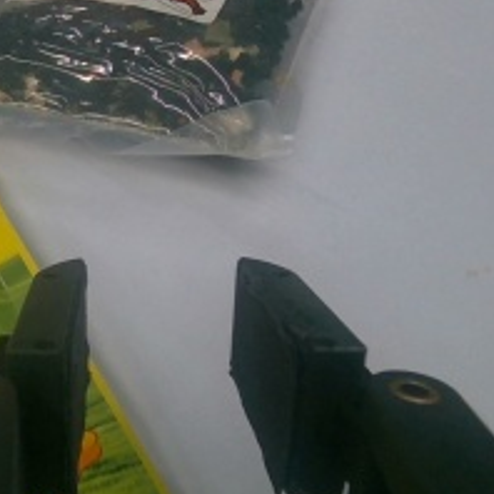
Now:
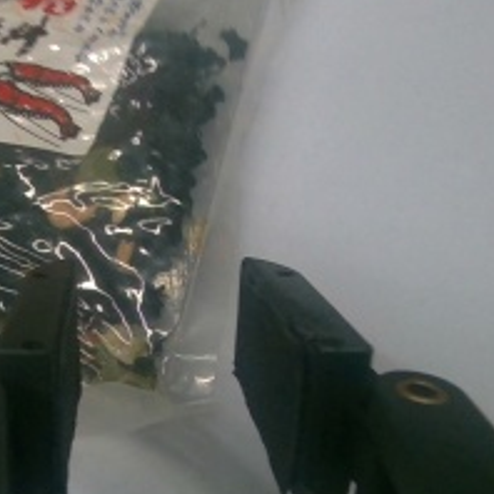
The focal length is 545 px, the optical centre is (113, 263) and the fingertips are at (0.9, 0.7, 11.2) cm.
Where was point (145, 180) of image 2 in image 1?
[251, 41]
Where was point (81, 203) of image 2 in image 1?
[207, 47]
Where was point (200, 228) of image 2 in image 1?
[284, 74]
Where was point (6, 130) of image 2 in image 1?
[155, 5]
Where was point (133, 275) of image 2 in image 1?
[241, 90]
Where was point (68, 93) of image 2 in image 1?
out of view
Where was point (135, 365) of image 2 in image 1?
[243, 134]
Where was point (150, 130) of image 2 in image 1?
[254, 17]
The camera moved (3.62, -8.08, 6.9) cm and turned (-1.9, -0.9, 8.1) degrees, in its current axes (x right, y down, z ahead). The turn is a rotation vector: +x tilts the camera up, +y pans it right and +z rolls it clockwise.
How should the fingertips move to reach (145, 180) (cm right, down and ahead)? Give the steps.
Same point in image 1: (251, 41)
Lens distortion: small
Without the rotation = (251, 41) rotated by (1.9, 0.9, -8.1) degrees = (228, 1)
Parallax in y = 1 - 180 = -179 px
Pixels from centre = 1 - 263 = -262 px
Depth = (focal length * move down - pixels from centre * move ahead) / parallax = (545 * (-8.08) - (-262) * 6.9) / (-179) = (-4403.6 - (-1807.8)) / (-179) = -2595.8 / (-179) = 14.5 cm
Right of the camera = (x - centre x) * depth / focal length = (145 - 113) * 14.5 / 545 = 0.9 cm
Down from the camera = (y - centre y) * depth / focal length = (180 - 263) * 14.5 / 545 = -2.2 cm
From the fingertips = (right, down, depth) - fingertips = (0.9, -2.2, 14.5) - (0.9, 0.7, 11.2) = (0.0, -2.9, 3.3) cm
Would the fingertips close on that exact spot? no
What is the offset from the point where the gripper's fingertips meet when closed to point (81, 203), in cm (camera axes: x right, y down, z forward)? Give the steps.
Same point in image 1: (207, 47)
Lens distortion: small
Without the rotation = (207, 47) rotated by (1.9, 0.9, -8.1) degrees = (184, 13)
Parallax in y = 13 - 203 = -190 px
Pixels from centre = 13 - 263 = -250 px
Depth = (focal length * move down - pixels from centre * move ahead) / parallax = (545 * (-8.08) - (-250) * 6.9) / (-190) = (-4403.6 - (-1725)) / (-190) = -2678.6 / (-190) = 14.1 cm
Right of the camera = (x - centre x) * depth / focal length = (81 - 113) * 14.1 / 545 = -0.8 cm
Down from the camera = (y - centre y) * depth / focal length = (203 - 263) * 14.1 / 545 = -1.6 cm
From the fingertips = (right, down, depth) - fingertips = (-0.8, -1.6, 14.1) - (0.9, 0.7, 11.2) = (-1.7, -2.3, 2.9) cm
Would the fingertips close on that exact spot? no
